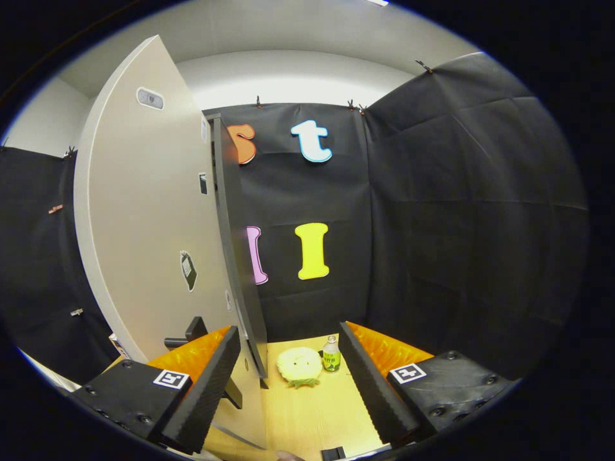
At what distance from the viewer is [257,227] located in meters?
0.972

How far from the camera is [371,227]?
1.075m

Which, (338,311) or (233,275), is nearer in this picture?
(233,275)

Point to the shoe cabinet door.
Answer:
(148, 218)

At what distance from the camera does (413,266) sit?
85.7 cm

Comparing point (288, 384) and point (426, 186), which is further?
point (426, 186)

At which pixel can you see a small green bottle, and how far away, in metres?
(331, 354), 0.612 metres

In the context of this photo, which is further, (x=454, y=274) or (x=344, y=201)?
(x=344, y=201)

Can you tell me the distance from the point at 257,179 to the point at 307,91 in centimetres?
72.5

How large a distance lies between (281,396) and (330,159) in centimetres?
120.7

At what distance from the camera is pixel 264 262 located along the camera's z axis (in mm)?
987

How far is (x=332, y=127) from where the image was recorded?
1013mm

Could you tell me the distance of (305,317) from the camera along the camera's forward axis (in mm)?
1041

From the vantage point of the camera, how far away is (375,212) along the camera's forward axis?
104.9 centimetres

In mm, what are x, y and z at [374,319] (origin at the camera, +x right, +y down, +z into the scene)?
(396, 578, 1062)

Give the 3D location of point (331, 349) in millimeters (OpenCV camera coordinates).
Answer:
(94, 472, 616)

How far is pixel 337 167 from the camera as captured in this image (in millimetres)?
1027

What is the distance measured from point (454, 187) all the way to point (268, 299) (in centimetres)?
102.4

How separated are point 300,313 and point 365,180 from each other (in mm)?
874

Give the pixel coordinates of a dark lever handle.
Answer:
[187, 334]
